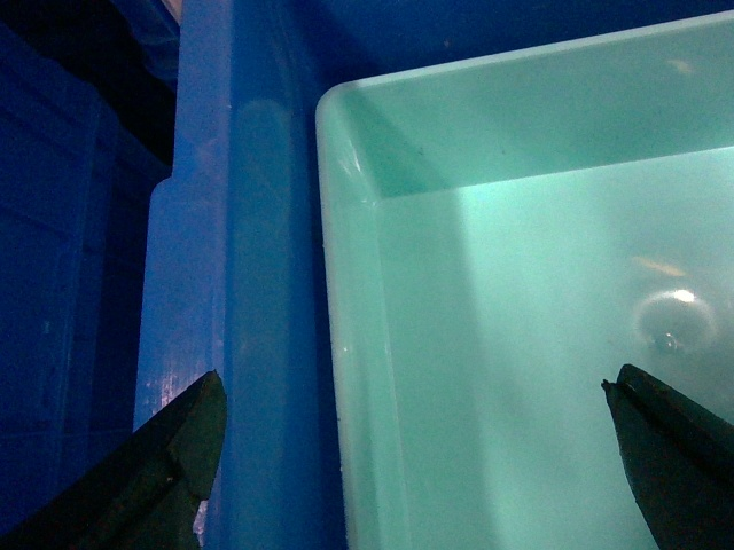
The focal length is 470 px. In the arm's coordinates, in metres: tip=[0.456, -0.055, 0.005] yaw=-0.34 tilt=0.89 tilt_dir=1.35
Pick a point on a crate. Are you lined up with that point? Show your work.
Crate: at (254, 288)
Spot straight below the gripper: (444, 426)
Error right in the picture ≈ -0.044 m
Error up in the picture ≈ 0.030 m
Picture right, in the arm's axes = (cos(yaw), sin(yaw)) = (cos(-0.34), sin(-0.34)) = (0.943, -0.333)
Picture up, in the arm's axes = (-sin(yaw), cos(yaw)) = (0.333, 0.943)
Move = error right * picture right + error up * picture up = -0.044 * (0.943, -0.333) + 0.030 * (0.333, 0.943) = (-0.032, 0.043) m
New position = tip + move = (0.456, -0.055) + (-0.032, 0.043) = (0.424, -0.012) m
Length of the move = sqrt((-0.032)^2 + 0.043^2) = 0.054 m
Lined up (within 0.02 m)? 0.054 >= 0.02, so no
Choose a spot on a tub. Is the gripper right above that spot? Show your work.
Tub: at (551, 288)
Spot straight below the gripper: (444, 426)
Error right in the picture ≈ 0.059 m
Error up in the picture ≈ 0.065 m
Picture right, in the arm's axes = (cos(yaw), sin(yaw)) = (cos(-0.34), sin(-0.34)) = (0.943, -0.333)
Picture up, in the arm's axes = (-sin(yaw), cos(yaw)) = (0.333, 0.943)
Move = error right * picture right + error up * picture up = 0.059 * (0.943, -0.333) + 0.065 * (0.333, 0.943) = (0.077, 0.042) m
New position = tip + move = (0.456, -0.055) + (0.077, 0.042) = (0.533, -0.013) m
Length of the move = sqrt(0.077^2 + 0.042^2) = 0.088 m
Lined up (within 0.02 m)? 0.088 >= 0.02, so no
